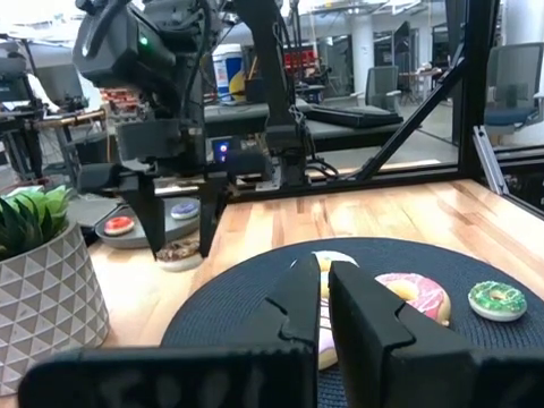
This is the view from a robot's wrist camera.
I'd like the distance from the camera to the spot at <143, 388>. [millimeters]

36 mm

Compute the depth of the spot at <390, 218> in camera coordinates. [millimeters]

608 mm

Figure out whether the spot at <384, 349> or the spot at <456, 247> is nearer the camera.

the spot at <384, 349>

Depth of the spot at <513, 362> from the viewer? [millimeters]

34 mm

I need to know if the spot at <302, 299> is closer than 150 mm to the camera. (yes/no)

yes

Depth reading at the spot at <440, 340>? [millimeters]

59 mm

